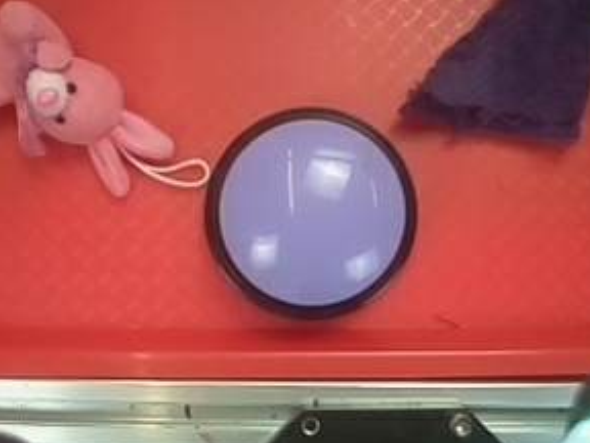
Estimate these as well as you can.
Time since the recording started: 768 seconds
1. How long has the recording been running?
768 seconds
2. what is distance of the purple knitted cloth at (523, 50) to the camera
10.7 inches.
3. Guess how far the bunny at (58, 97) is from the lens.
10.1 inches.
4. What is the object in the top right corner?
It is a piece of dark purple cloth.
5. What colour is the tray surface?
The tray surface is red.
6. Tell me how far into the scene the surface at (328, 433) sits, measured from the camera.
10.4 inches.
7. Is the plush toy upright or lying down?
The plush toy is lying down.
